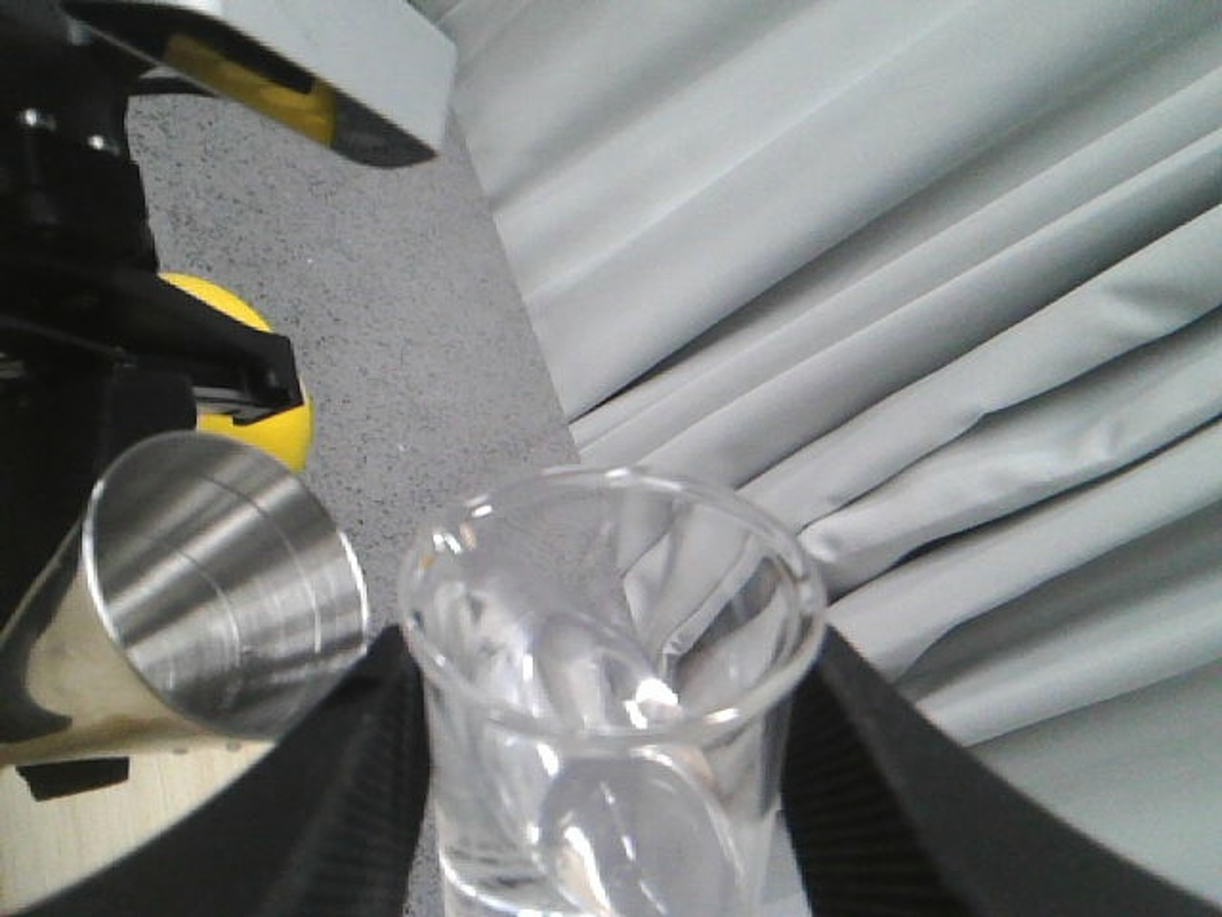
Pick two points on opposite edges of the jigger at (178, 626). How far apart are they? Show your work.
Real size ≈ 4.1 cm
Endpoints: (159, 435), (190, 741)
Size in the image = √((190 - 159)² + (741 - 435)²) = 308 px
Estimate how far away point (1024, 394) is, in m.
0.514
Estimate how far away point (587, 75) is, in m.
0.712
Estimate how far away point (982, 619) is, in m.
0.521
